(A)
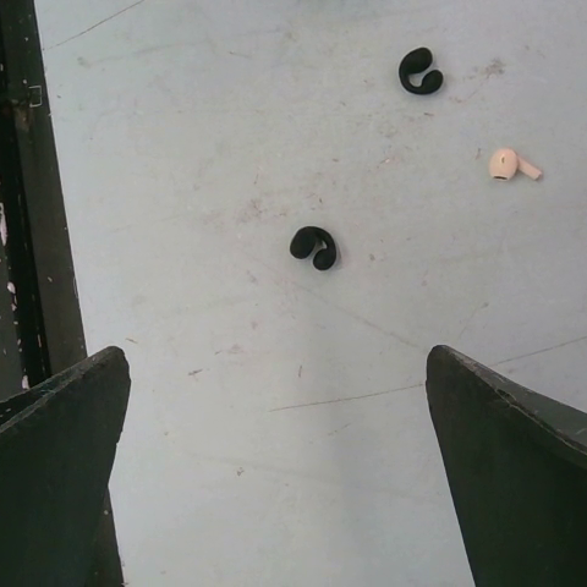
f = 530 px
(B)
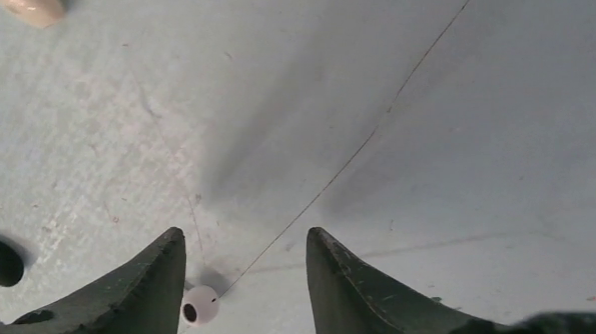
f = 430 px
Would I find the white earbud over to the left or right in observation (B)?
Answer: Left
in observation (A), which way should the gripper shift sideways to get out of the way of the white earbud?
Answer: Left
